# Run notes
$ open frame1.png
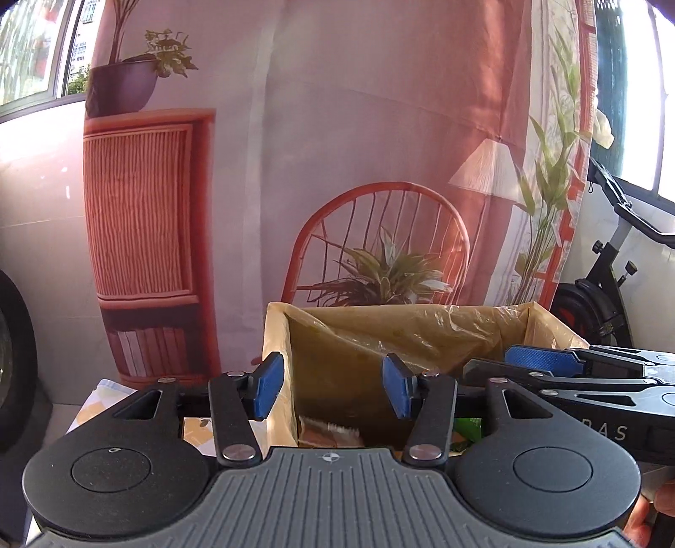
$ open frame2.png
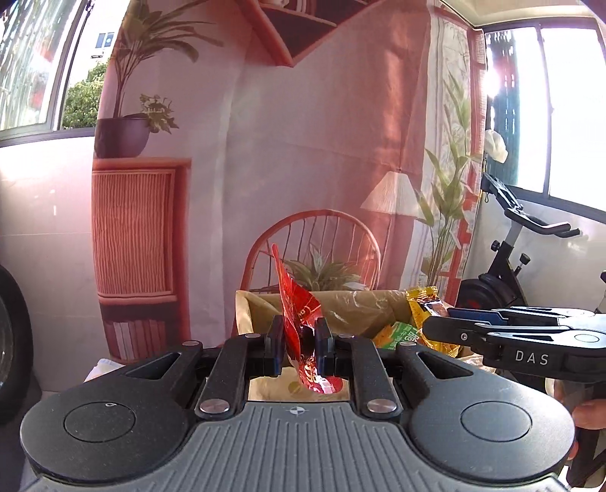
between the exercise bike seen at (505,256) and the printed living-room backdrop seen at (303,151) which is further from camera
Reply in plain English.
The exercise bike lies farther out.
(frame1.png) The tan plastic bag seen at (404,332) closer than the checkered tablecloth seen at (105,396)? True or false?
True
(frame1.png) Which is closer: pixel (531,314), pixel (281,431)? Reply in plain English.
Pixel (281,431) is nearer the lens.
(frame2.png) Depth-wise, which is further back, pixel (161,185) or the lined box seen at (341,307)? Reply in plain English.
That would be pixel (161,185).
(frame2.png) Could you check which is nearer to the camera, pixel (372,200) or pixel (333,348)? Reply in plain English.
Going with pixel (333,348).
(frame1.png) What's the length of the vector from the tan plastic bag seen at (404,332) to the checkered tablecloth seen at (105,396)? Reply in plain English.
About 44.6 centimetres, straight-line.
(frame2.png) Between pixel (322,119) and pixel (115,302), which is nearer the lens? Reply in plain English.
Pixel (115,302) is in front.
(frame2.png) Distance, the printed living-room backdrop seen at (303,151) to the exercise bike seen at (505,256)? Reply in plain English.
The distance is about 107.5 centimetres.
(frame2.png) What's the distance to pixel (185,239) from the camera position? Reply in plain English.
54.3 centimetres from the camera.
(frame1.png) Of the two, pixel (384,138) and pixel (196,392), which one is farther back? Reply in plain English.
It would be pixel (384,138).
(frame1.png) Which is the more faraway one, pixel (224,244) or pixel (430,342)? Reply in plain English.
Pixel (224,244) is the more distant one.
